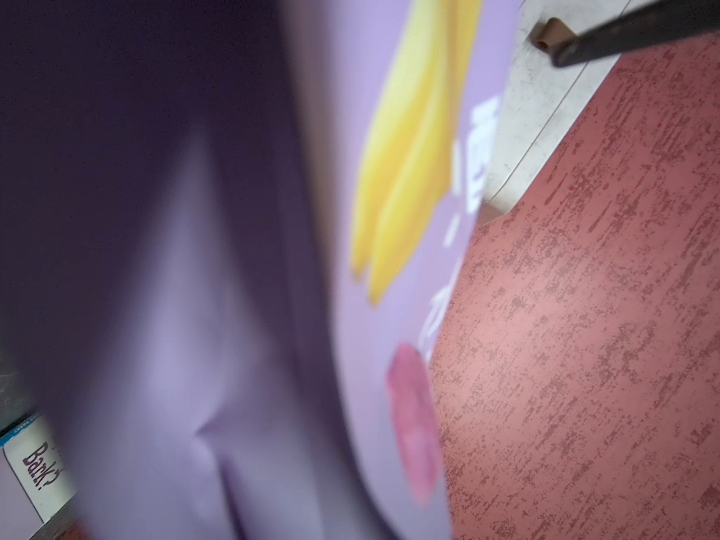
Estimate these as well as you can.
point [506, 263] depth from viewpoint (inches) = 23.9
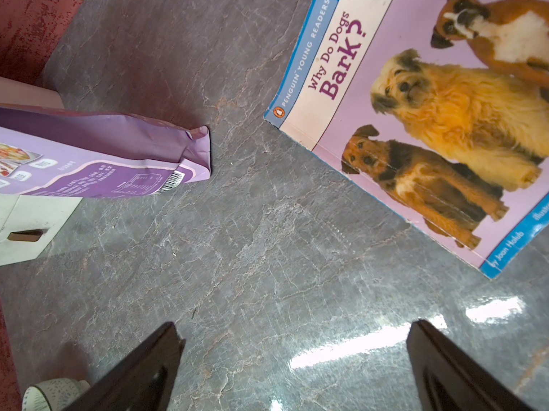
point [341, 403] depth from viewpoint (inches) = 9.1
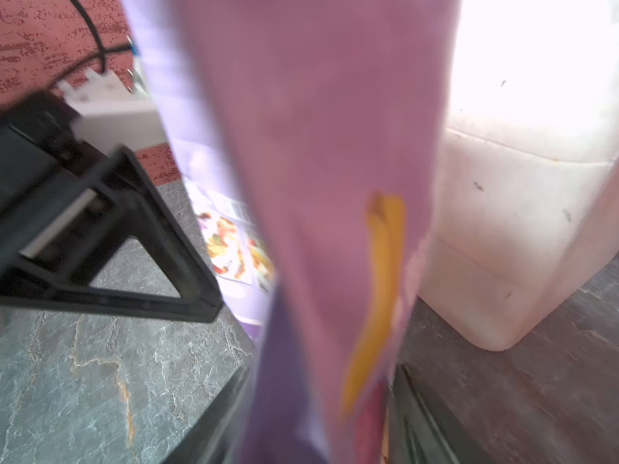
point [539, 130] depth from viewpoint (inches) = 4.4
